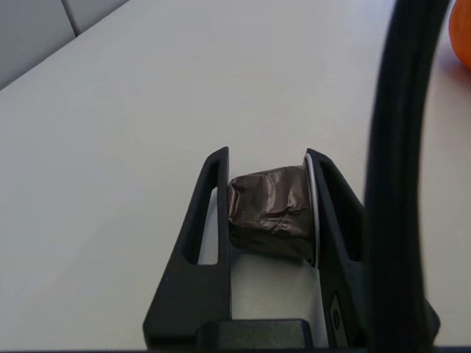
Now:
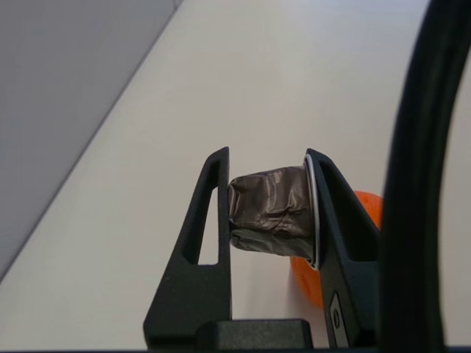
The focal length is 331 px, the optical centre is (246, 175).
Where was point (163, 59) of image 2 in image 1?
out of view
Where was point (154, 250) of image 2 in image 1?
[262, 31]
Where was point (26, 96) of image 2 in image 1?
out of view
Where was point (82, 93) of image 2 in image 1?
out of view
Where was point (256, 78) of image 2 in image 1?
out of view
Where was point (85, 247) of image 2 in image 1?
[181, 22]
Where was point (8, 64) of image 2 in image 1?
out of view
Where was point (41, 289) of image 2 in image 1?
[128, 44]
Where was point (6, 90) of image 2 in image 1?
out of view
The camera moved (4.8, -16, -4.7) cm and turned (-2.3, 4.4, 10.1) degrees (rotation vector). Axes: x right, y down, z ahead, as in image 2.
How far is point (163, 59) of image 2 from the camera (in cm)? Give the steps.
Match in image 1: out of view, so can't triangulate
Estimated depth ≈ 40.3 cm
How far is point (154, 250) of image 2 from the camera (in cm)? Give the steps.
Match in image 1: (262, 31)
Lens distortion: small
With the camera's turn undone = (262, 31) rotated by (2.3, -4.4, -10.1) degrees = (210, 16)
Disparity in y = 16 - 250 = -234 px
Pixels from centre = 16 - 175 = -159 px
Depth = (focal length · move down - pixels from centre · move ahead) / disparity = (331 · (-16) - (-159) · (-4.7)) / (-234) = (-5296 - 747.3) / (-234) = -6043.3 / (-234) = 25.8 cm
